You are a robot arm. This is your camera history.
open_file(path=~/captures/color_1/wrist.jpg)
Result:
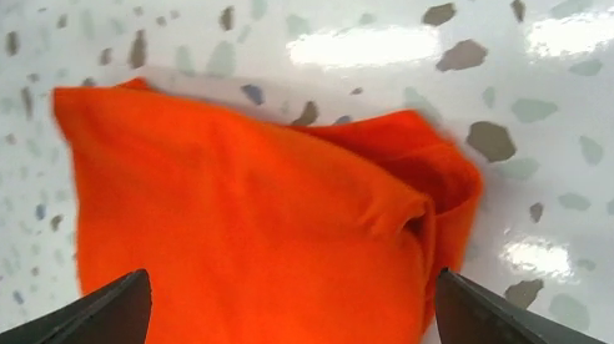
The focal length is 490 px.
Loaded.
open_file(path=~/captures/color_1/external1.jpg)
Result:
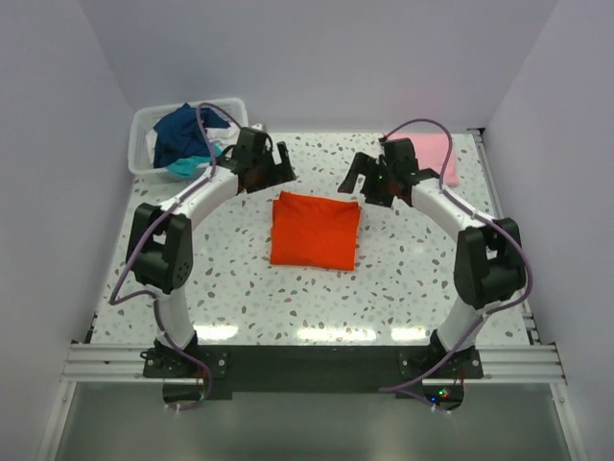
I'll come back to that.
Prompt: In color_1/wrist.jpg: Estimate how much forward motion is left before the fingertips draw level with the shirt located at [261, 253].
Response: I'd say 0.068 m.

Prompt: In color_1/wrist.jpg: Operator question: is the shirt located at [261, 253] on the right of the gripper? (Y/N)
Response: N

